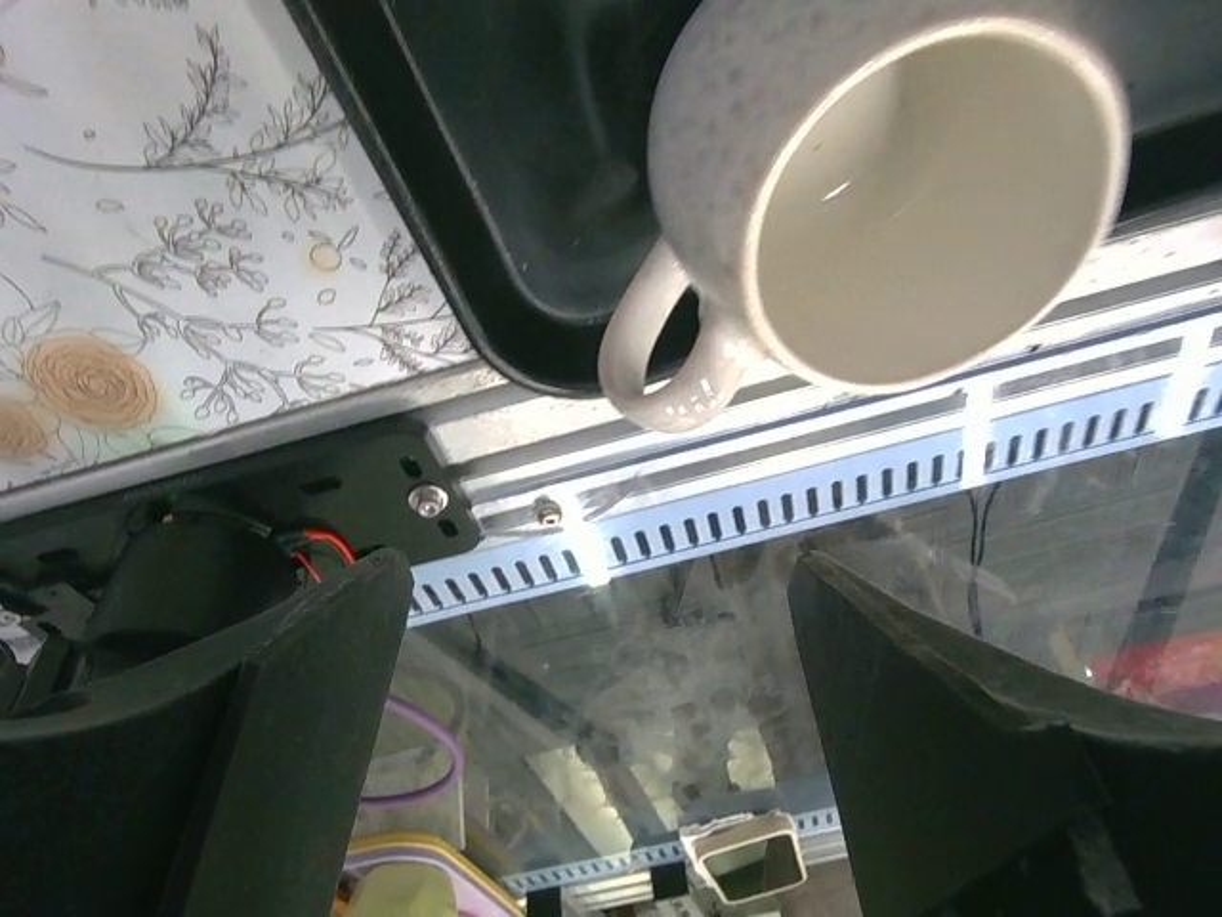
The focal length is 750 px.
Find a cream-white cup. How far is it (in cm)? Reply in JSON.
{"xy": [884, 180], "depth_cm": 19.3}
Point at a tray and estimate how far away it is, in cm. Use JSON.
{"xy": [499, 113], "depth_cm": 20.4}
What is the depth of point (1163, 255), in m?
0.26
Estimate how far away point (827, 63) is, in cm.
12.3
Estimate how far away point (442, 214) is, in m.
0.21
